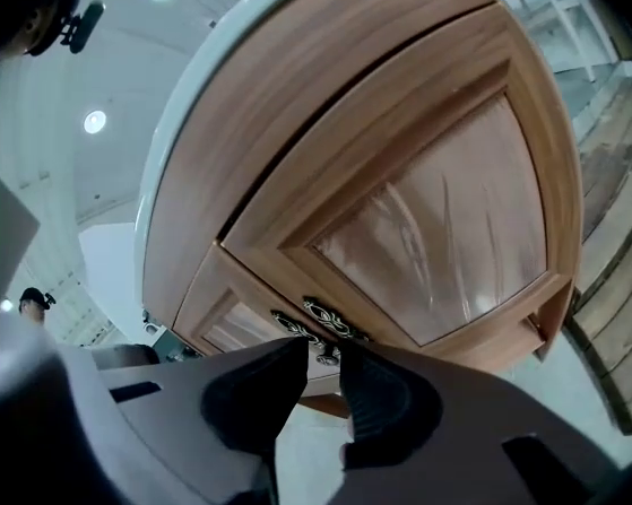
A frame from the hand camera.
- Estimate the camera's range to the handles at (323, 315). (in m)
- 0.144 m.
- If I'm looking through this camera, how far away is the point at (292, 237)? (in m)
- 0.116 m.
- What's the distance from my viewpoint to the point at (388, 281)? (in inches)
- 4.9 in.
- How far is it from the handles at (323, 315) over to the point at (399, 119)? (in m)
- 0.151 m.
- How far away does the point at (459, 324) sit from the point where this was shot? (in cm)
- 14.1 cm.
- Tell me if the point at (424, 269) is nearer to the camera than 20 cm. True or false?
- True.
